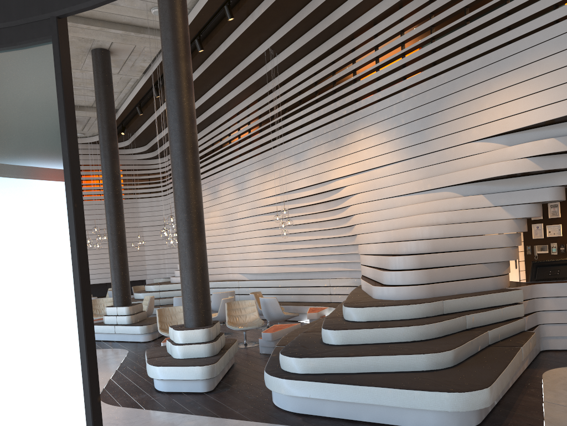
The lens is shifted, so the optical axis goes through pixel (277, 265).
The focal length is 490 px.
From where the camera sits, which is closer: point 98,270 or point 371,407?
point 371,407

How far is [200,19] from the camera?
29.4ft

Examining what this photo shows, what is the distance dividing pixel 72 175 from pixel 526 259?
361 inches

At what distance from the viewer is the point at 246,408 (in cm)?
513

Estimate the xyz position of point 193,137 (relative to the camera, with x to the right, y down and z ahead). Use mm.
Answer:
(-1091, -1662, 6320)

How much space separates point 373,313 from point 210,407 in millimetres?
2072

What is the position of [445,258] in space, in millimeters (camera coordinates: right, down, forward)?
(2117, -90, 6166)

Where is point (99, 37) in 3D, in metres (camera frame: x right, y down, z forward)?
(-3.46, -4.44, 9.50)

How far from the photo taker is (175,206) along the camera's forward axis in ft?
20.9

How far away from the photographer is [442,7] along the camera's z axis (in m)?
6.91

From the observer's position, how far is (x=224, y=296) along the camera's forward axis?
1126 centimetres

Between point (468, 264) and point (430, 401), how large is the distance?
2846 millimetres

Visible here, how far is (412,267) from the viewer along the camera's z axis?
6115 mm

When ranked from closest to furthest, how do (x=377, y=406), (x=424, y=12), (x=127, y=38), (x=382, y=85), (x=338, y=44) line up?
(x=377, y=406)
(x=424, y=12)
(x=382, y=85)
(x=338, y=44)
(x=127, y=38)

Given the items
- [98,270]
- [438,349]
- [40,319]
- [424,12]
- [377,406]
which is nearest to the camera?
[40,319]

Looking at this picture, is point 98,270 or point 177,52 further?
point 98,270

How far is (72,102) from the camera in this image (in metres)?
1.66

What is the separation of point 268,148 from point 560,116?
6756mm

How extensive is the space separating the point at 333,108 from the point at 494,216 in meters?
3.95

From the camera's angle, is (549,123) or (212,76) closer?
(549,123)

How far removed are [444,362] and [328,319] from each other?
5.49 ft

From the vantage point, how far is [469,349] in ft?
16.5

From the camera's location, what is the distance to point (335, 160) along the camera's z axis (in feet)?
29.9
